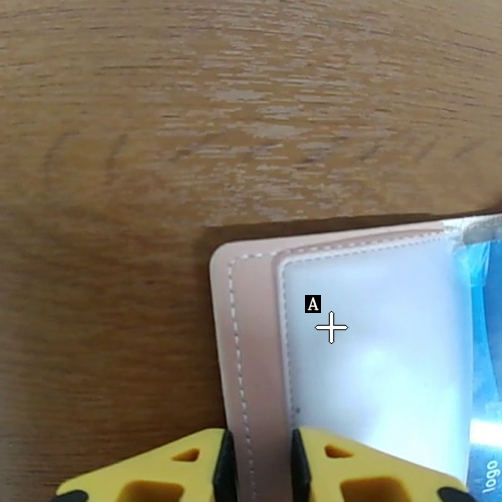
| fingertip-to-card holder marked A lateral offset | right: 0.4in |
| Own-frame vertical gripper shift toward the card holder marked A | up |
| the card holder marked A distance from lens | 3.6in |
